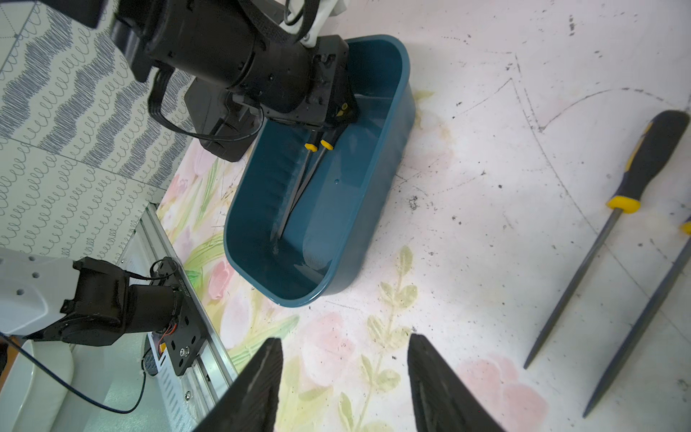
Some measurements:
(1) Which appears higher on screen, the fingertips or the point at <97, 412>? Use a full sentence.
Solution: In the image, the fingertips appear higher than the point at <97, 412>.
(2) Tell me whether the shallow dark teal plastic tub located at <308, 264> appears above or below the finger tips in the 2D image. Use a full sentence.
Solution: The shallow dark teal plastic tub located at <308, 264> appears above the finger tips in the 2D image.
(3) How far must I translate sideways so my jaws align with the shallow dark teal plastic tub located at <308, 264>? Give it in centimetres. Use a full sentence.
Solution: To line the gripper up with the shallow dark teal plastic tub located at <308, 264>, it needs to move 4.1 cm to the left.
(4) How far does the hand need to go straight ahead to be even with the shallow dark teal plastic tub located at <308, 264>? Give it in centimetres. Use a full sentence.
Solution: In the gripper's forward direction, the gap from the tips to the shallow dark teal plastic tub located at <308, 264> measures 16.1 cm.
